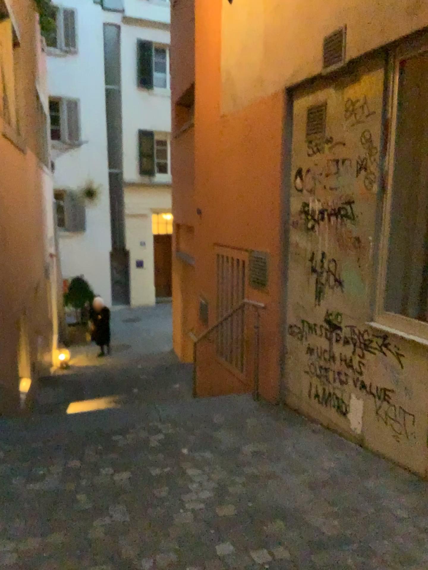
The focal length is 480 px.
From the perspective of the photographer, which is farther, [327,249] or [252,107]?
[252,107]

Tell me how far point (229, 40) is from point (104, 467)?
3.93m

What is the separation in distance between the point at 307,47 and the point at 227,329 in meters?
2.64

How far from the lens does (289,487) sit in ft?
8.59

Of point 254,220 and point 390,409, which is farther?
point 254,220

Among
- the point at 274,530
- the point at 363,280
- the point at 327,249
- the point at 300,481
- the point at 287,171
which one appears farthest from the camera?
the point at 287,171

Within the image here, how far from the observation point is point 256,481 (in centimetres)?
270

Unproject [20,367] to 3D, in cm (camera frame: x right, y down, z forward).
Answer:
(-186, 86, 458)

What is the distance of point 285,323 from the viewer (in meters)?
4.02

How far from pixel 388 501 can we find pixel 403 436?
0.46 meters

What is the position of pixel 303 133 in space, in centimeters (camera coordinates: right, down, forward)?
(68, -110, 361)

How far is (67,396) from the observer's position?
14.7 feet

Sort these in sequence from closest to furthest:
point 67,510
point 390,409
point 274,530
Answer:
point 274,530
point 67,510
point 390,409

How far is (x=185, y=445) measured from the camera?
3.23 metres

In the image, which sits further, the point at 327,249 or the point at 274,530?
the point at 327,249

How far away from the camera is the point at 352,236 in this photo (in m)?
3.14

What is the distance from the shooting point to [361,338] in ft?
10.2

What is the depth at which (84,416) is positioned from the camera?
3.89 meters

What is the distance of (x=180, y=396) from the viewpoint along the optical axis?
438 cm

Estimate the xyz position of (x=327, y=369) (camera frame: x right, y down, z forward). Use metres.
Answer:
(0.84, 0.67, 3.49)

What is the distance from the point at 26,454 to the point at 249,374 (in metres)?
2.14

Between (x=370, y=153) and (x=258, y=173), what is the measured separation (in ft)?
4.55

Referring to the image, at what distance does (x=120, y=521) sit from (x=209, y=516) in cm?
44
